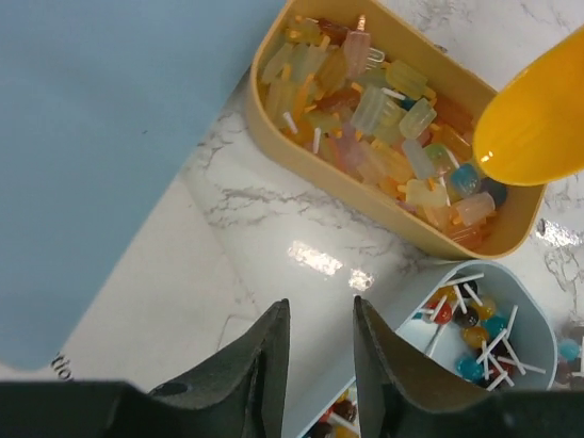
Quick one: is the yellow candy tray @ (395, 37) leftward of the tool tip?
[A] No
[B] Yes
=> [A]
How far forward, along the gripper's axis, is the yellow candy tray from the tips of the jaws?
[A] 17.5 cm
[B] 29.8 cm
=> [A]
